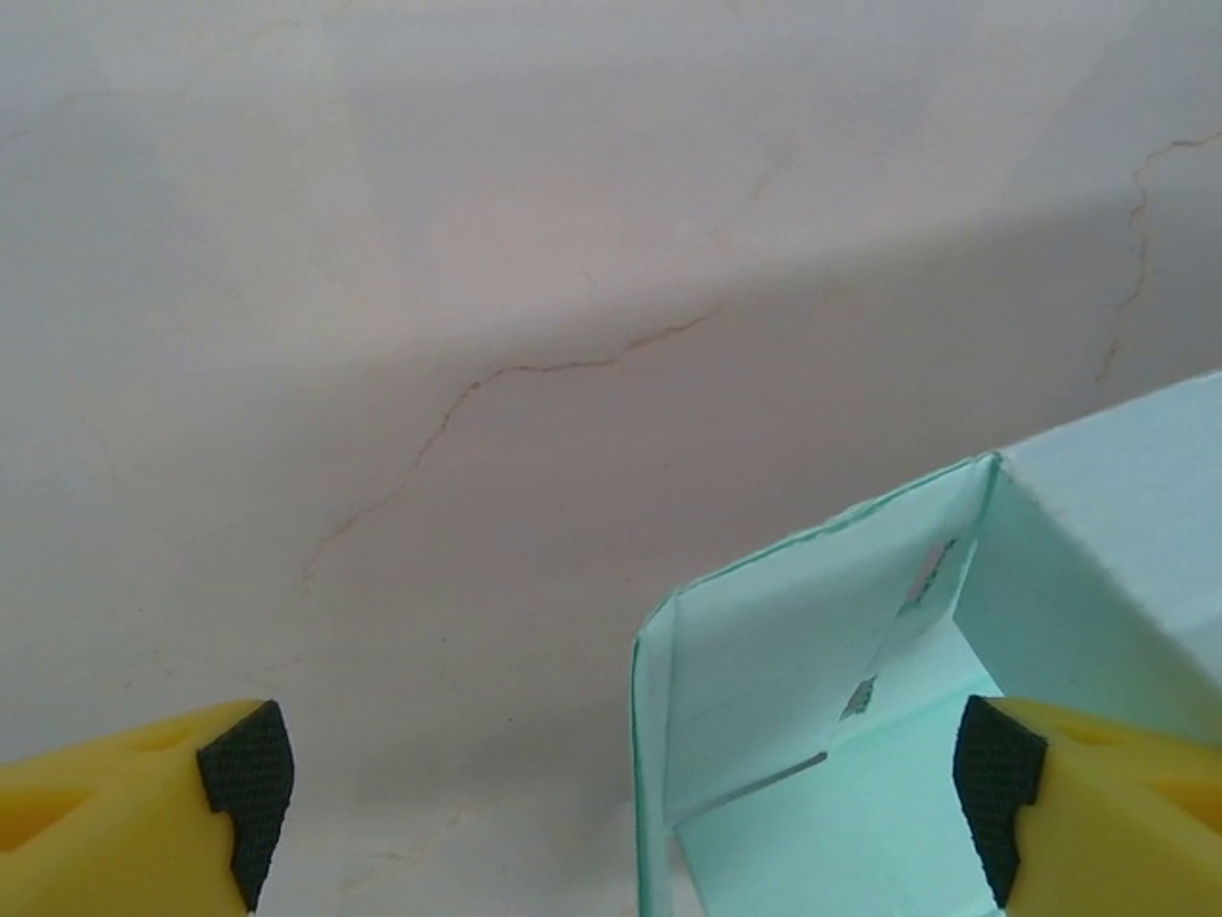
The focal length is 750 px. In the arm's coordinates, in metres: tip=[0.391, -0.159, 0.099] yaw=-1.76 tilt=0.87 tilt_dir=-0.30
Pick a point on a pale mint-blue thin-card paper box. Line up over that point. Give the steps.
Pale mint-blue thin-card paper box: pixel (1045, 568)
Going straight down, the gripper lands at: (580, 760)
Offset right in the image ~ 0.058 m
Offset up in the image ~ 0.021 m
Image right, in the arm's axes = (cos(yaw), sin(yaw)) = (cos(-1.76), sin(-1.76)) = (-0.188, -0.982)
Image up, in the arm's axes = (-sin(yaw), cos(yaw)) = (0.982, -0.188)
Move = offset right * image right + offset up * image up = 0.058 * (-0.188, -0.982) + 0.021 * (0.982, -0.188) = (0.010, -0.061) m
Goal = tip + move = (0.391, -0.159) + (0.010, -0.061) = (0.401, -0.220) m
Length of the move = sqrt(0.010**2 + (-0.061)**2) = 0.062 m
Lined up already (within 0.02 m)? 0.062 >= 0.02, so no
